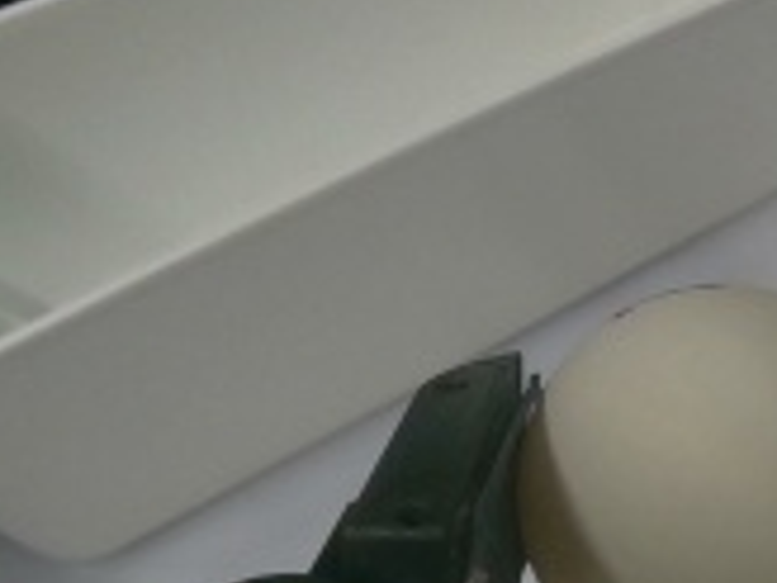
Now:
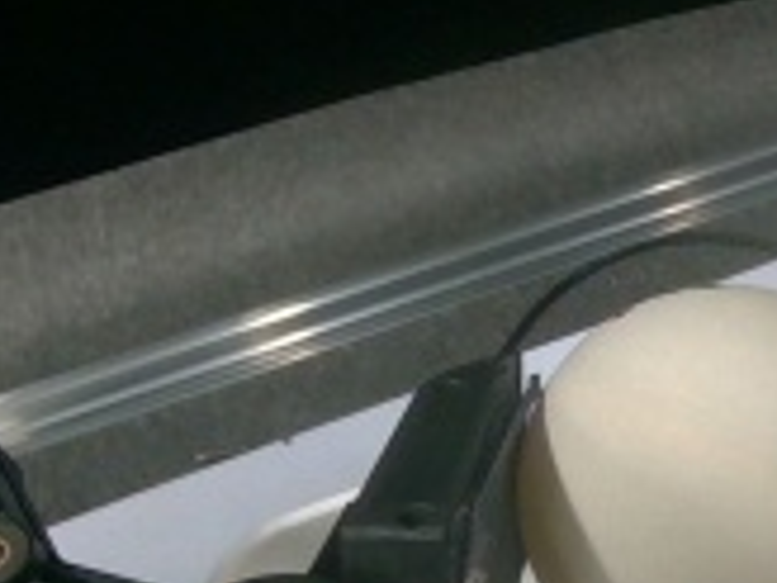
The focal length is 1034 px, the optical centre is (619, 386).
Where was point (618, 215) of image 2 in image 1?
hidden
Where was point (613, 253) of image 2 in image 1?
hidden
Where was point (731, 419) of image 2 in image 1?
moved
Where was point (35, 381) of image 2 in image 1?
out of view
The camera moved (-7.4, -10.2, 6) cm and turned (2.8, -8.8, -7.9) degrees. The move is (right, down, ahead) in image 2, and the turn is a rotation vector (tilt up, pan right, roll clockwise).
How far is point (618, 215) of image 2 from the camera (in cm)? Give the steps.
In image 1: hidden, so can't triangulate
Depth ≈ 126.9 cm
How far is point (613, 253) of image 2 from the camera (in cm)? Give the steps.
In image 1: hidden, so can't triangulate
Depth ≈ 124.5 cm
